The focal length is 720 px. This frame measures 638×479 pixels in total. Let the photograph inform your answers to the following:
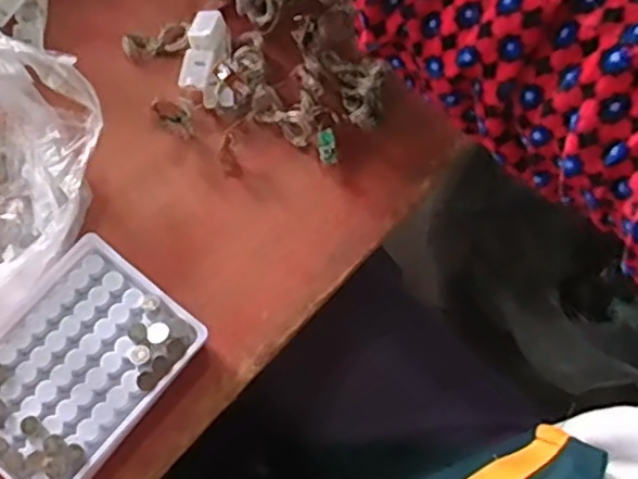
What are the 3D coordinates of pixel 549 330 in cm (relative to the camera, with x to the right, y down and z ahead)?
(23.6, 9.6, 78.4)

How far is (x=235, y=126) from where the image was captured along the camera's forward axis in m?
0.462

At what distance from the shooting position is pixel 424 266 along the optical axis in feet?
3.241

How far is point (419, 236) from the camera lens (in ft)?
3.252

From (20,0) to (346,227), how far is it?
0.880 feet

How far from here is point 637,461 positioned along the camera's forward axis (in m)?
0.303

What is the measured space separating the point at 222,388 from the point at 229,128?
0.547 feet

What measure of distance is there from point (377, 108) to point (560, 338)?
0.420 m

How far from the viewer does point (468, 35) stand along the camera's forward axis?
1.182 feet

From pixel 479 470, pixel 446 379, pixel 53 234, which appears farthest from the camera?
pixel 446 379

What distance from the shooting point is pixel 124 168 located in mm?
450

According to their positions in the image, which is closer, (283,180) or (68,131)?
(68,131)

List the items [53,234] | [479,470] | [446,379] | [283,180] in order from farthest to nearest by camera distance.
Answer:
1. [446,379]
2. [283,180]
3. [53,234]
4. [479,470]

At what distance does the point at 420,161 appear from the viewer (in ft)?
1.536

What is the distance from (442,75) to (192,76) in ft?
0.560

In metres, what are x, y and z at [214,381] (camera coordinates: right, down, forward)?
(-0.061, 0.082, 0.406)

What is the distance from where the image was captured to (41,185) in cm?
41.8

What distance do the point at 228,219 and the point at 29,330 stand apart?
13.7cm

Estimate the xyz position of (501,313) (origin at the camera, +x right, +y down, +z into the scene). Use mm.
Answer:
(191, 80, 795)

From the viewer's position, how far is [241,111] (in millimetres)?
462

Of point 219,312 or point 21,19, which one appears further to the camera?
point 21,19

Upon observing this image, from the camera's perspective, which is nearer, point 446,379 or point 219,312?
point 219,312

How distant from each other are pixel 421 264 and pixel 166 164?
58.7 cm
